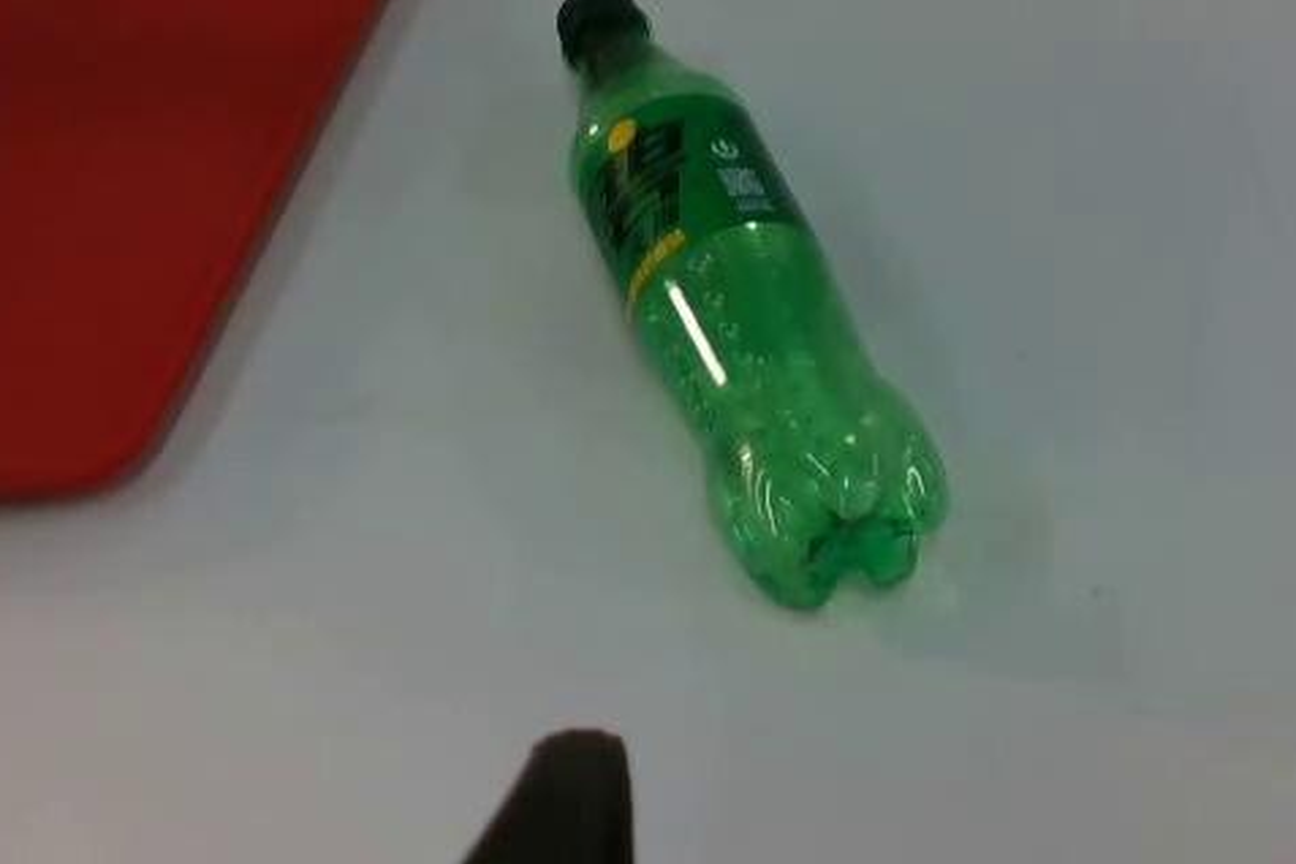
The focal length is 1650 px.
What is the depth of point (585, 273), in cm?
53.9
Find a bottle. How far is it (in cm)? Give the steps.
Pixel: (824, 468)
Edges: (642, 341), (817, 242)
Size in pixels = sqrt((817 - 642)^2 + (341 - 242)^2) = 201 px
Actual size: about 5.8 cm
Depth = focal length * actual size / size in pixels = 1650 * 5.8 / 201 = 47.6 cm
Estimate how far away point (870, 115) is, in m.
0.589
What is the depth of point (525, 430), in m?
0.497
